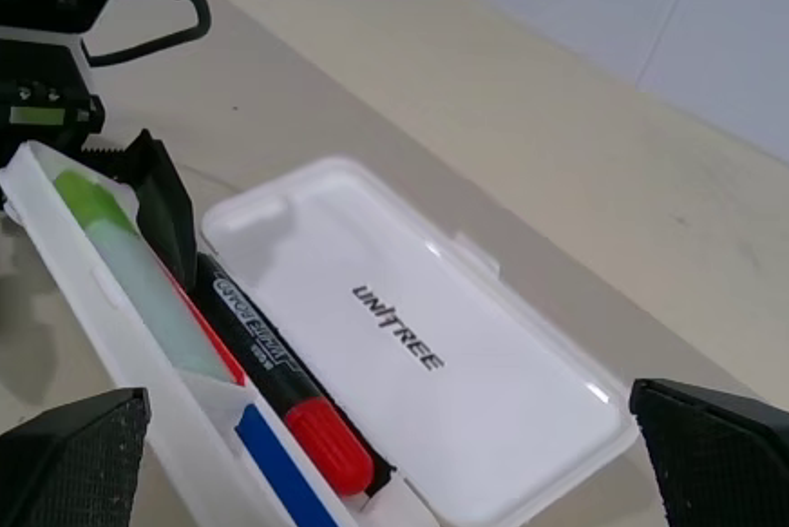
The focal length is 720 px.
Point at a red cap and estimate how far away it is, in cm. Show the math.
Location: (315, 424)
Edge pixels: (301, 404), (364, 490)
Size in the image = √((364 - 301)² + (490 - 404)²) = 107 px
Real size ≈ 3.5 cm
Distance = focal length · real size / size in the image = 720 · 3.5 / 107 = 23.6 cm
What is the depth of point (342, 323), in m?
0.30
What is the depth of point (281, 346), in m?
0.26
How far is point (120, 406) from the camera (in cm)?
9.5
